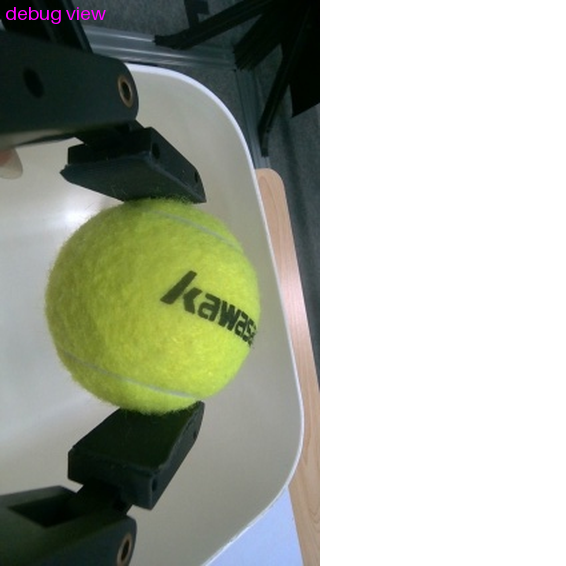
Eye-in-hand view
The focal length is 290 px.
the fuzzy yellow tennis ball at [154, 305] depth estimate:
0.08 m
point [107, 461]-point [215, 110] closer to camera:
Point [107, 461]
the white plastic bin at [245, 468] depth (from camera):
0.13 m
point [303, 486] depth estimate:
0.37 m
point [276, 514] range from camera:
0.31 m
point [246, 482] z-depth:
0.13 m
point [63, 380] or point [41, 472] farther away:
Point [63, 380]
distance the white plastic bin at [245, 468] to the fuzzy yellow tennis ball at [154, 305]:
0.11 m
